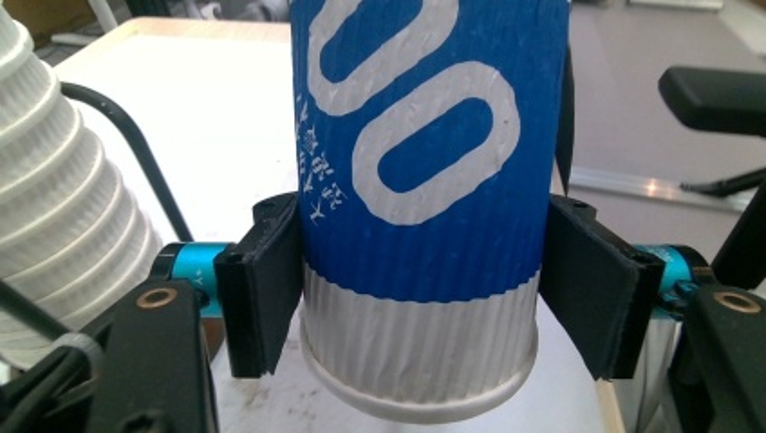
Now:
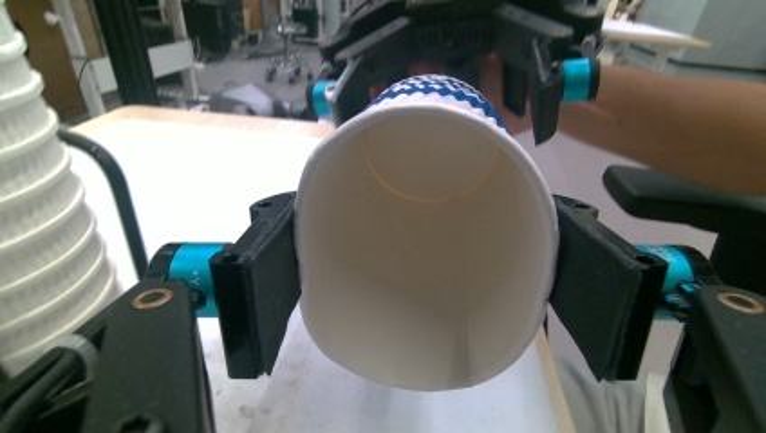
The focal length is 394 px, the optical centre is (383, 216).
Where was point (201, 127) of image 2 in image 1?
[214, 41]
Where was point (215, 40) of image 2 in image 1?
out of view
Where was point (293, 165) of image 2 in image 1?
hidden
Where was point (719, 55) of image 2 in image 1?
out of view
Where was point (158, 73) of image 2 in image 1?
out of view
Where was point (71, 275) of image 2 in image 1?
[108, 237]
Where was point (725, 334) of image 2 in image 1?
on the gripper
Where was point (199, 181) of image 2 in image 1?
[220, 105]
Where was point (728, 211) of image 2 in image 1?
out of view
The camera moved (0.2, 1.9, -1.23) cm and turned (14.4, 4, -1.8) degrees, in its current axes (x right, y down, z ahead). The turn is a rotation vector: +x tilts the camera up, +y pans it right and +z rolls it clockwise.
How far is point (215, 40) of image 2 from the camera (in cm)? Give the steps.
In image 1: out of view, so can't triangulate
Depth by eye ≈ 361.9 cm
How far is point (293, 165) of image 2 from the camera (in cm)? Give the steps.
In image 1: hidden, so can't triangulate
Depth by eye ≈ 45.6 cm
